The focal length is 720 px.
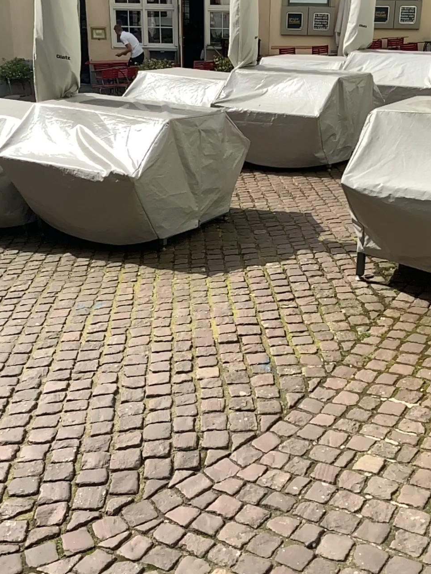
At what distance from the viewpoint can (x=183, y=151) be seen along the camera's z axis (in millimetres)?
4847

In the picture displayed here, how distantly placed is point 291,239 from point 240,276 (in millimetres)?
743

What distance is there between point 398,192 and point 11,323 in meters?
2.12

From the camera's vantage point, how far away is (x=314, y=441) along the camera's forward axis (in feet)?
8.52

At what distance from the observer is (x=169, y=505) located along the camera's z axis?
234 centimetres

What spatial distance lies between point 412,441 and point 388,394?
13.6 inches

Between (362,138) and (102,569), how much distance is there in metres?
2.53

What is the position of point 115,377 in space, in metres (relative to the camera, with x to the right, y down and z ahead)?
(-0.43, 0.39, 3.16)

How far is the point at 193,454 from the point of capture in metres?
2.59

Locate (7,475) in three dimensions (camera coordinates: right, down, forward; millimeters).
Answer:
(-721, 655, 2544)

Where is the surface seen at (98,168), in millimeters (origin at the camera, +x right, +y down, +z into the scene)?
(-749, -763, 4651)

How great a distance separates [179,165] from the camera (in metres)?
4.86

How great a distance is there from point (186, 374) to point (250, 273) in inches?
50.0

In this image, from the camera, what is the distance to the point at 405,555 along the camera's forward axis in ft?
6.60

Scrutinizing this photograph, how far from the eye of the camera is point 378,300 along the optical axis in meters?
3.74

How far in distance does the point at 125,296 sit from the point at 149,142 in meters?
1.19

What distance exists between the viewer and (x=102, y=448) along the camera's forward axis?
2658 millimetres

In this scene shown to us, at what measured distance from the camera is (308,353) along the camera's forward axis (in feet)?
10.6
